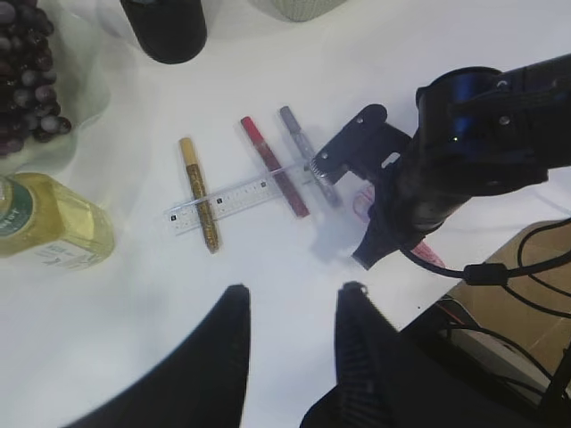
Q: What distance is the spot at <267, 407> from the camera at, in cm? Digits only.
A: 43.1
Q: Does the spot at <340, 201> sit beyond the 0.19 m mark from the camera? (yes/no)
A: yes
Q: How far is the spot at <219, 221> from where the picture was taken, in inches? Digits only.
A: 18.5
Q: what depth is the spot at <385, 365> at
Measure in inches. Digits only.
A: 3.1
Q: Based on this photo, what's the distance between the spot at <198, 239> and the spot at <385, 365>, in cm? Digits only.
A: 40.1
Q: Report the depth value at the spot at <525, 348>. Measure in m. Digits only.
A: 1.114
